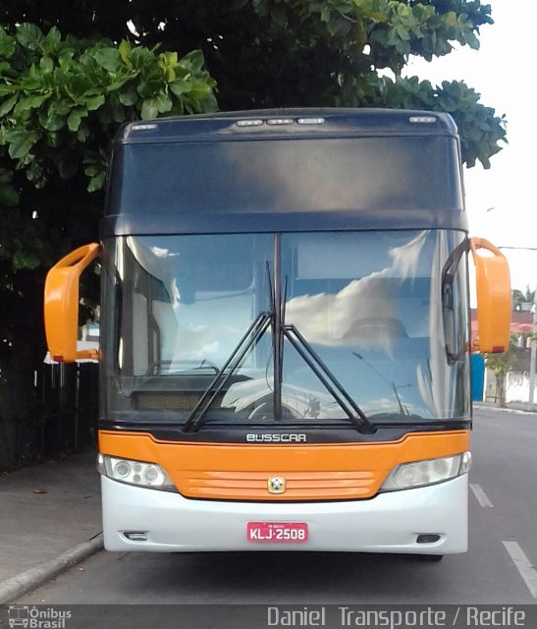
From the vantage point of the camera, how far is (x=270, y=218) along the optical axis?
6.69 m

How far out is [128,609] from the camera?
21.9ft

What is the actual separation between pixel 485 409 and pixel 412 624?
1525 inches

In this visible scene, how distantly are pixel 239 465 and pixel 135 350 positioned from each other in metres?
1.06

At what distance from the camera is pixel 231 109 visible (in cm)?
1264

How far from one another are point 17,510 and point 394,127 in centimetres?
608

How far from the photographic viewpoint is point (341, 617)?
6383mm

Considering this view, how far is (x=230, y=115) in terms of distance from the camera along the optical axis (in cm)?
719

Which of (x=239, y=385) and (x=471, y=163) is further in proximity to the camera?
(x=471, y=163)

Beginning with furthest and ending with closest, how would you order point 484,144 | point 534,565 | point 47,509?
point 484,144, point 47,509, point 534,565

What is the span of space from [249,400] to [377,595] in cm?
184

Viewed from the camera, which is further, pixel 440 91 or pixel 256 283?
pixel 440 91

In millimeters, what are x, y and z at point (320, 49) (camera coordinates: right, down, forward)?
(616, -3132, 11516)

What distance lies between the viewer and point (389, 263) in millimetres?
6594

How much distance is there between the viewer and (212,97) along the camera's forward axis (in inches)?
370

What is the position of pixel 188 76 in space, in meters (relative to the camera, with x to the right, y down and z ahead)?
(-0.72, -2.17, 8.87)

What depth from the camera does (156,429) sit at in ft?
21.4

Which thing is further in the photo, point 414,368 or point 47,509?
point 47,509

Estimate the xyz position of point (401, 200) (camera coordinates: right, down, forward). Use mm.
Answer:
(915, -790, 6719)

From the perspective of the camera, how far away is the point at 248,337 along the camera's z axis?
6.50m

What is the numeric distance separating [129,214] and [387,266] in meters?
1.83

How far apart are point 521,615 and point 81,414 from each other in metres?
11.8

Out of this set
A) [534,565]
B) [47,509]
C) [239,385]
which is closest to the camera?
[239,385]
